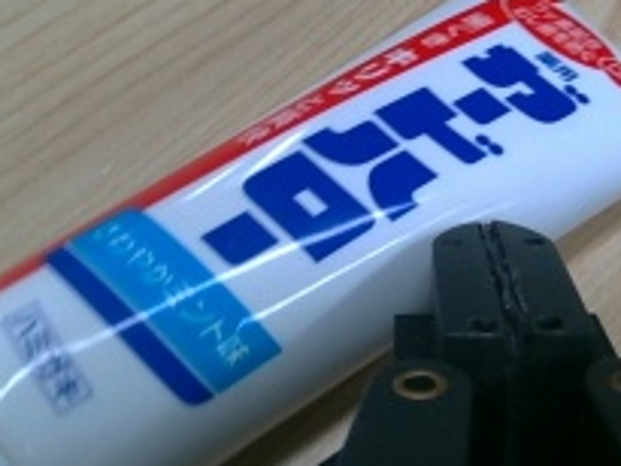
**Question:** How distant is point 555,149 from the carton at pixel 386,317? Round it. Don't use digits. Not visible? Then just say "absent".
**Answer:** absent

